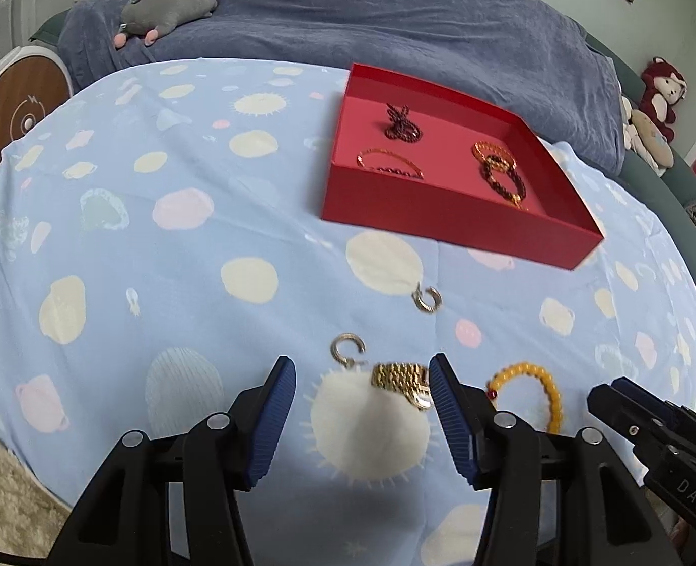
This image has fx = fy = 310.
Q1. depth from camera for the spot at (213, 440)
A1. 0.068 m

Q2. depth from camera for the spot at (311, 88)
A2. 0.346 m

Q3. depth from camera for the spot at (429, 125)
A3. 0.337 m

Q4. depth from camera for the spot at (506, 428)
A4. 0.069 m

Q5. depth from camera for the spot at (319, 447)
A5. 0.129 m

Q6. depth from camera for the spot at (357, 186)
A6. 0.183 m

